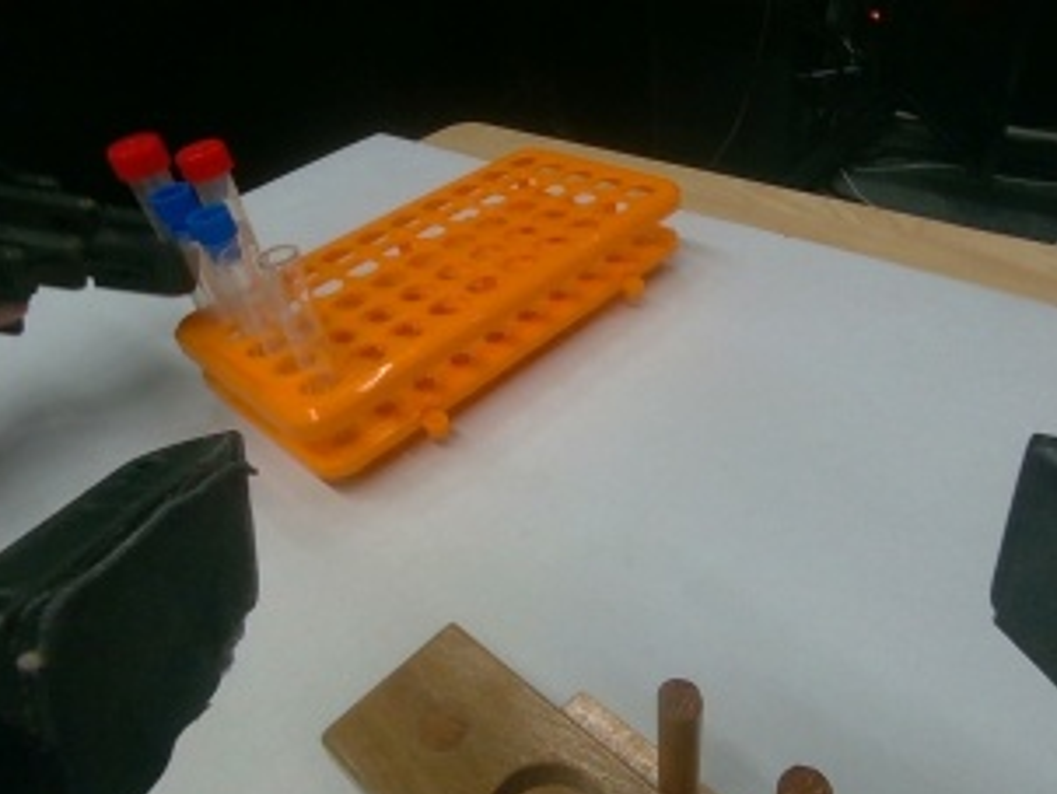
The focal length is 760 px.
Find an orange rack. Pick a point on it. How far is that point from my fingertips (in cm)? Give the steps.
Where the fingertips would meet: at (604, 463), depth ≈ 11.2 cm
Orange rack: at (488, 267), depth ≈ 36.0 cm
Ahead = object depth - fingertip depth = 36.0 - 11.2 = 24.8 cm
Right of the fingertips ≈ -3.5 cm
Down from the fingertips ≈ -7.8 cm
Total distance = √(ahead² + right² + down²) = √(24.8² + (-3.5)² + (-7.8)²) = 26.2 cm
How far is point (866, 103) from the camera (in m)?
1.879
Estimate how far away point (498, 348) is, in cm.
35.7
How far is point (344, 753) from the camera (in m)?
0.143
